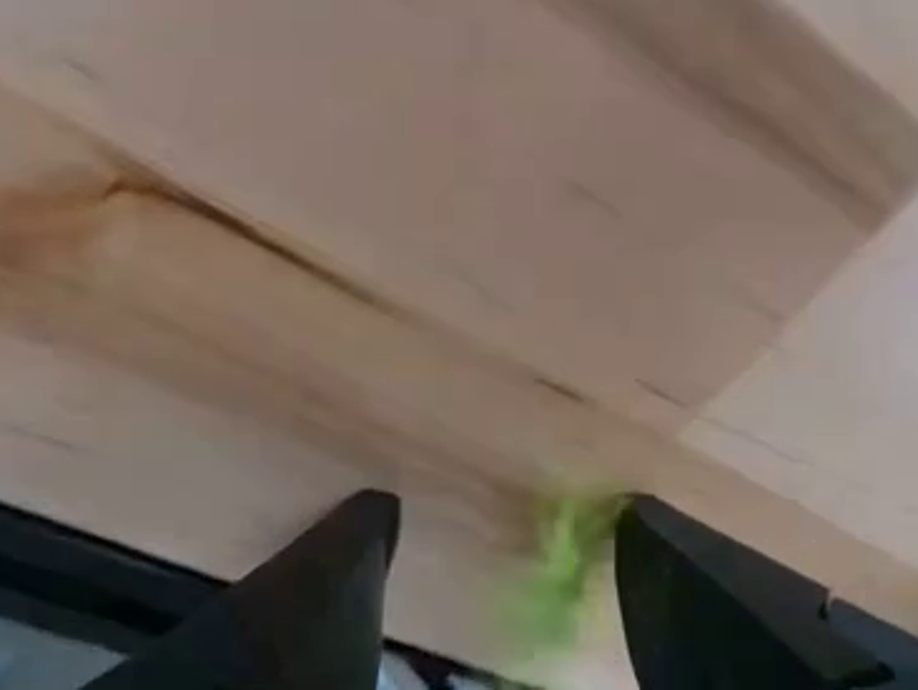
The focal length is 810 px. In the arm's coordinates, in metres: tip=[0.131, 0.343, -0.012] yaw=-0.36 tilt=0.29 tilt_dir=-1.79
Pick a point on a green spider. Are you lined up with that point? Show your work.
Green spider: pixel (563, 568)
Spot straight below the gripper: (511, 525)
Offset right in the picture ≈ 0.009 m
Offset up in the picture ≈ -0.009 m
Picture right, in the arm's axes = (cos(yaw), sin(yaw)) = (cos(-0.36), sin(-0.36)) = (0.936, -0.352)
Picture up, in the arm's axes = (-sin(yaw), cos(yaw)) = (0.352, 0.936)
Move = offset right × picture right + offset up × picture up = 0.009 × (0.936, -0.352) + (-0.009) × (0.352, 0.936) = (0.005, -0.012) m
New position = tip + move = (0.131, 0.343) + (0.005, -0.012) = (0.136, 0.331) m
Length of the move = √(0.005² + (-0.012)²) = 0.013 m
Lined up (within 0.02 m)? 0.013 < 0.02, so yes
